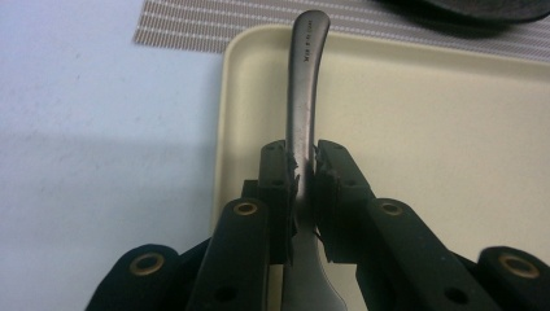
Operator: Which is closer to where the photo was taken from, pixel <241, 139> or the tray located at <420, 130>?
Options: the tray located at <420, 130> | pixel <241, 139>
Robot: pixel <241, 139>
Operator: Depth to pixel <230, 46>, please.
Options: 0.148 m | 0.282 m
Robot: 0.148 m
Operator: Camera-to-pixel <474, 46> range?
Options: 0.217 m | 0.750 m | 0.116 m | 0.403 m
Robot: 0.217 m
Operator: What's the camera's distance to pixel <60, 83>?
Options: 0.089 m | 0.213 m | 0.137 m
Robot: 0.137 m
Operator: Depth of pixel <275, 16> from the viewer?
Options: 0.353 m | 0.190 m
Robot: 0.190 m
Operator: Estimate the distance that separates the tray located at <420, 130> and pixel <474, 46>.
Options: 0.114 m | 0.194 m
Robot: 0.114 m
